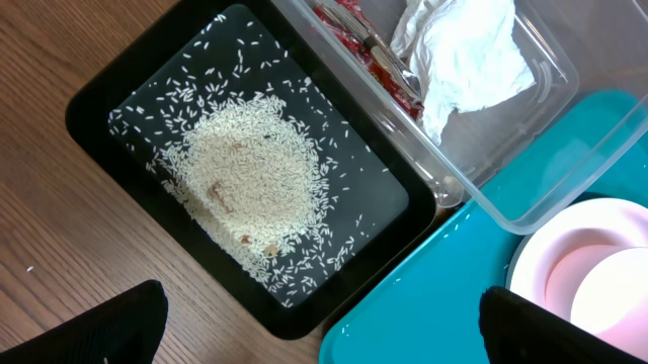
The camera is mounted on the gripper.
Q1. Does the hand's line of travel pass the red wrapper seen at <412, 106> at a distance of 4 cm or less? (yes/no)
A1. no

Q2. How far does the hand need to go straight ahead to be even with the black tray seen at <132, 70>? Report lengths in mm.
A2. 214 mm

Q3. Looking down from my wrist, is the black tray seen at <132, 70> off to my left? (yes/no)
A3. yes

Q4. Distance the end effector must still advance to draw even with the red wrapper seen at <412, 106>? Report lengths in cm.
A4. 20.3 cm

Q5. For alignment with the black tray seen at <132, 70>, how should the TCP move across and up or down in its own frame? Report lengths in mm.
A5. 160 mm left; 37 mm up

